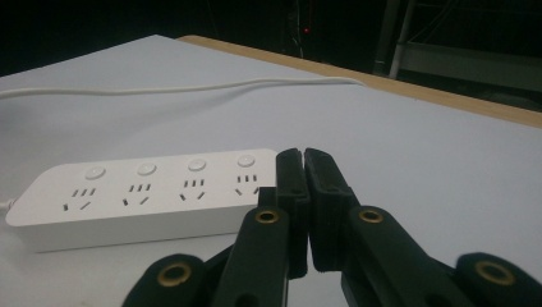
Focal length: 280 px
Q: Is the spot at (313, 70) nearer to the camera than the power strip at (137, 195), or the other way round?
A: power strip at (137, 195)
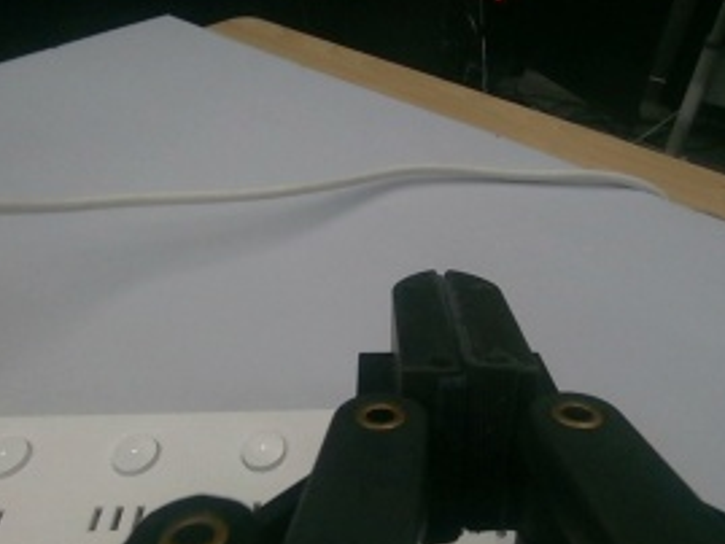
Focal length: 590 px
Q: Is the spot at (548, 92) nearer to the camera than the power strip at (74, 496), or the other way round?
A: power strip at (74, 496)
